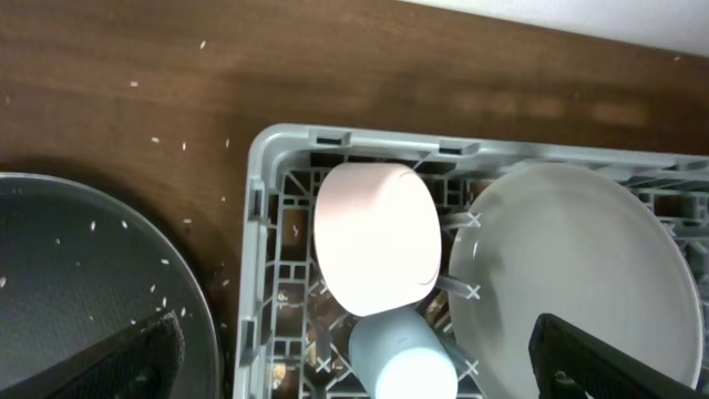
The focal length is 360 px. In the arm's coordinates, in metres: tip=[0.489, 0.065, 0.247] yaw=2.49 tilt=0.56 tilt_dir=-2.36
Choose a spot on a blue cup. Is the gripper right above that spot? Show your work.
Blue cup: pixel (404, 360)
Where the gripper would land: (332, 279)
Offset right in the image ≈ 0.049 m
Offset up in the image ≈ -0.052 m
Image right, in the arm's axes = (cos(yaw), sin(yaw)) = (cos(2.49), sin(2.49)) = (-0.795, 0.606)
Image up, in the arm's axes = (-sin(yaw), cos(yaw)) = (-0.606, -0.795)
Move = offset right * image right + offset up * image up = 0.049 * (-0.795, 0.606) + (-0.052) * (-0.606, -0.795) = (-0.007, 0.071) m
Goal = tip + move = (0.489, 0.065) + (-0.007, 0.071) = (0.482, 0.136) m
Distance to move = sqrt((-0.007)^2 + 0.071^2) = 0.071 m
Lined up (within 0.02 m)? 0.071 >= 0.02, so no
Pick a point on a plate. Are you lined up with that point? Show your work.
Plate: pixel (576, 276)
Where the gripper would land: (332, 279)
Offset right in the image ≈ 0.157 m
Offset up in the image ≈ 0.004 m
Image right, in the arm's axes = (cos(yaw), sin(yaw)) = (cos(2.49), sin(2.49)) = (-0.795, 0.606)
Image up, in the arm's axes = (-sin(yaw), cos(yaw)) = (-0.606, -0.795)
Move = offset right * image right + offset up * image up = 0.157 * (-0.795, 0.606) + 0.004 * (-0.606, -0.795) = (-0.127, 0.092) m
Goal = tip + move = (0.489, 0.065) + (-0.127, 0.092) = (0.362, 0.157) m
Distance to move = sqrt((-0.127)^2 + 0.092^2) = 0.157 m
Lined up (within 0.02 m)? 0.157 >= 0.02, so no
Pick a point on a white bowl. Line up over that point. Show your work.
White bowl: pixel (377, 239)
Where the gripper would land: (332, 279)
Offset right in the image ≈ 0.028 m
Offset up in the image ≈ 0.026 m
Image right, in the arm's axes = (cos(yaw), sin(yaw)) = (cos(2.49), sin(2.49)) = (-0.795, 0.606)
Image up, in the arm's axes = (-sin(yaw), cos(yaw)) = (-0.606, -0.795)
Move = offset right * image right + offset up * image up = 0.028 * (-0.795, 0.606) + 0.026 * (-0.606, -0.795) = (-0.038, -0.004) m
Goal = tip + move = (0.489, 0.065) + (-0.038, -0.004) = (0.451, 0.061) m
Distance to move = sqrt((-0.038)^2 + (-0.004)^2) = 0.038 m
Already lined up (within 0.02 m)? 0.038 >= 0.02, so no
